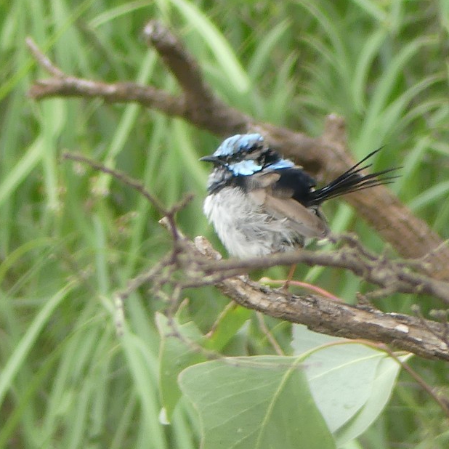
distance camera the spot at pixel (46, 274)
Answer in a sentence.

I'd say 77.7 centimeters.

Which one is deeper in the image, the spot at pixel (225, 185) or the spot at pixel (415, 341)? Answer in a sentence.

The spot at pixel (225, 185) is farther.

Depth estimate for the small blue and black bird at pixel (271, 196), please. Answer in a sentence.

It's about 76.4 centimeters away.

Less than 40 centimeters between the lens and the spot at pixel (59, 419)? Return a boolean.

false

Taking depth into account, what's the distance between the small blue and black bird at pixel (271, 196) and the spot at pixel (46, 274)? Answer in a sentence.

I get 12.1 centimeters.

